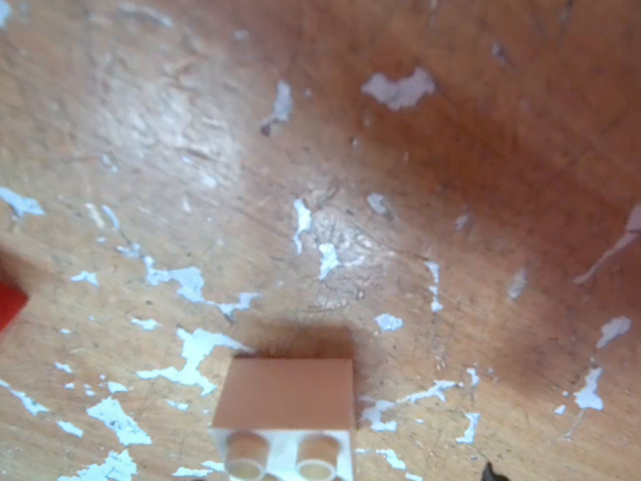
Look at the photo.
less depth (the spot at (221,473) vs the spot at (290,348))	spot at (290,348)
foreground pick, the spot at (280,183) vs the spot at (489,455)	spot at (280,183)
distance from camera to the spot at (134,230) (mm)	91
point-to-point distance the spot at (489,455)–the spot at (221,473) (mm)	89
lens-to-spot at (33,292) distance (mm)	104
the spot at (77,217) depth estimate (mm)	91
